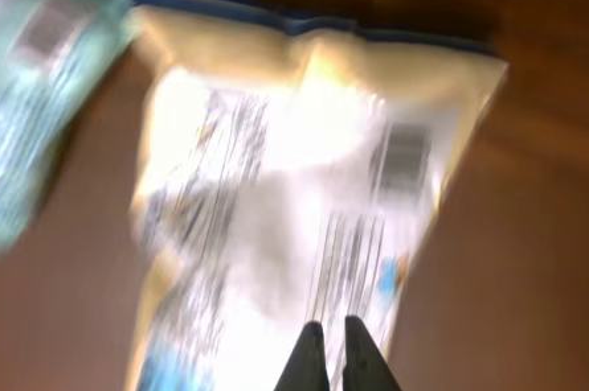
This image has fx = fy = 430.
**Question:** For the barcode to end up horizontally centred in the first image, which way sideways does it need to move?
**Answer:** Right.

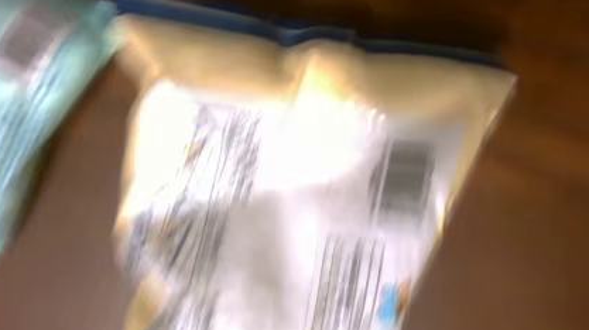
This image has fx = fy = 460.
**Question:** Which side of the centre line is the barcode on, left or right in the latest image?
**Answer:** Left.

